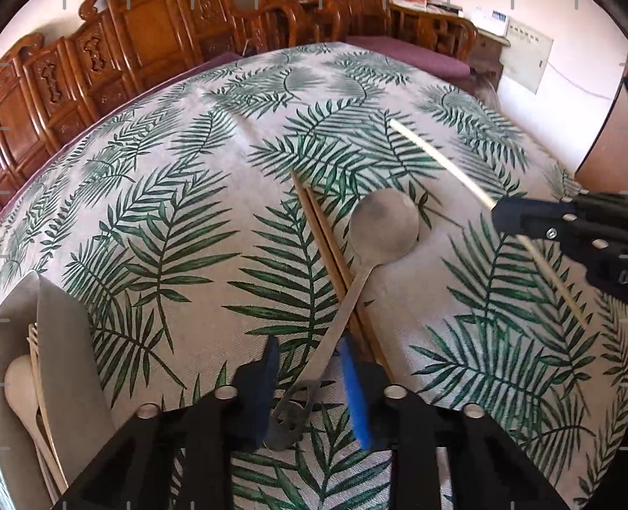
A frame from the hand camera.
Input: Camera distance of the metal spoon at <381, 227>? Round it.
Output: Approximately 6 in
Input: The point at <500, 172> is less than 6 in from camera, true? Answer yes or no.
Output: No
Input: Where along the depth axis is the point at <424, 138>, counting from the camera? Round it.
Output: Approximately 9 in
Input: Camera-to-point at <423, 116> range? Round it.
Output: Approximately 10 in
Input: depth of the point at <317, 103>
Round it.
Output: Approximately 11 in
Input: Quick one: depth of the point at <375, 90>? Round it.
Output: Approximately 12 in
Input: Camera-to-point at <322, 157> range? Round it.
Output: Approximately 8 in
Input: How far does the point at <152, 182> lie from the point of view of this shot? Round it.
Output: Approximately 8 in
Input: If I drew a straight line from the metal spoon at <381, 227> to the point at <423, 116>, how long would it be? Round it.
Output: Approximately 8 in
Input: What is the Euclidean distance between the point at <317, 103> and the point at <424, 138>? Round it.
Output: Approximately 5 in
